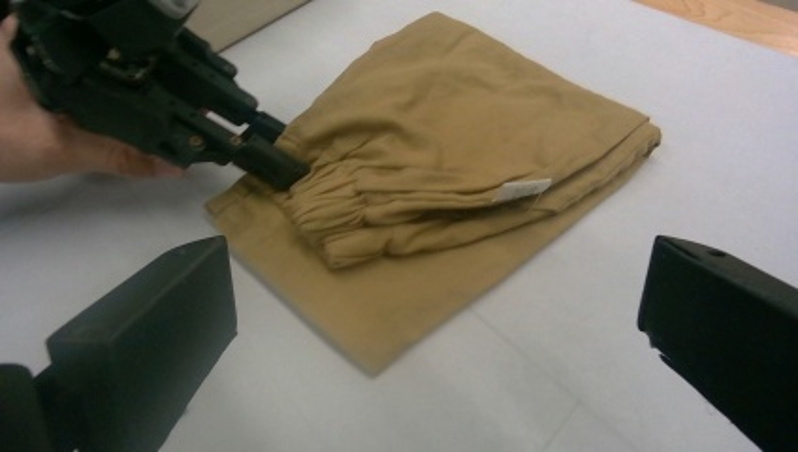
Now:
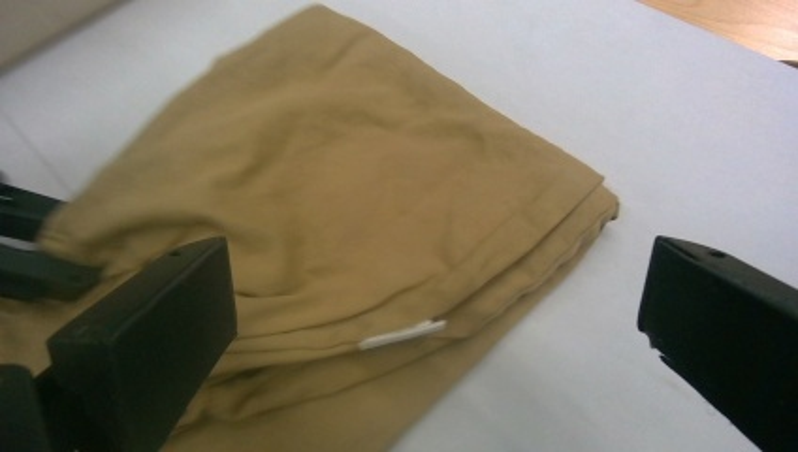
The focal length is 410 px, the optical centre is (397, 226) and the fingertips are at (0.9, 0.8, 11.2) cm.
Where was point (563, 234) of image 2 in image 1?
[622, 149]
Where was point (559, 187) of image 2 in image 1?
[617, 122]
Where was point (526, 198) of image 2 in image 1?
[593, 130]
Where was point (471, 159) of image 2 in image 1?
[552, 108]
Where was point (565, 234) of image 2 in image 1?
[623, 149]
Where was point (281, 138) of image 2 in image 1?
[426, 87]
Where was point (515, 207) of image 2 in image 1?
[586, 135]
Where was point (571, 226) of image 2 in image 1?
[627, 144]
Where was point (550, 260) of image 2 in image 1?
[614, 164]
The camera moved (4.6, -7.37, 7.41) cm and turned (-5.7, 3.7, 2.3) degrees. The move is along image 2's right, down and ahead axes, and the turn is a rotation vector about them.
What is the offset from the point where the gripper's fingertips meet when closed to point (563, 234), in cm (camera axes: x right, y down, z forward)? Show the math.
Same point in image 1: (622, 149)
Lens distortion: small
With the camera's turn undone = (622, 149) rotated by (5.7, -3.7, -2.3) degrees = (590, 101)
Disparity in y = 101 - 234 = -133 px
Pixels from centre = 101 - 226 = -125 px
Depth = (focal length * move down - pixels from centre * move ahead) / disparity = (410 * (-7.37) - (-125) * 7.41) / (-133) = (-3021.7 - (-926.25)) / (-133) = -2095.45 / (-133) = 15.8 cm
Right of the camera = (x - centre x) * depth / focal length = (563 - 397) * 15.8 / 410 = 6.4 cm
Down from the camera = (y - centre y) * depth / focal length = (234 - 226) * 15.8 / 410 = 0.3 cm
Offset = (right, down, depth) - fingertips = (6.4, 0.3, 15.8) - (0.9, 0.8, 11.2) = (5.5, -0.5, 4.6) cm
Would closing now pinch that exact spot? no
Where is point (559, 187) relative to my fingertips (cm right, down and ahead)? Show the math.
Same point in image 1: (617, 122)
Lens distortion: small
With the camera's turn undone = (617, 122) rotated by (5.7, -3.7, -2.3) degrees = (585, 73)
Disparity in y = 73 - 187 = -114 px
Pixels from centre = 73 - 226 = -153 px
Depth = (focal length * move down - pixels from centre * move ahead) / disparity = (410 * (-7.37) - (-153) * 7.41) / (-114) = (-3021.7 - (-1133.73)) / (-114) = -1887.97 / (-114) = 16.6 cm
Right of the camera = (x - centre x) * depth / focal length = (559 - 397) * 16.6 / 410 = 6.6 cm
Down from the camera = (y - centre y) * depth / focal length = (187 - 226) * 16.6 / 410 = -1.6 cm
Offset = (right, down, depth) - fingertips = (6.6, -1.6, 16.6) - (0.9, 0.8, 11.2) = (5.7, -2.4, 5.4) cm
Would closing now pinch that exact spot? no
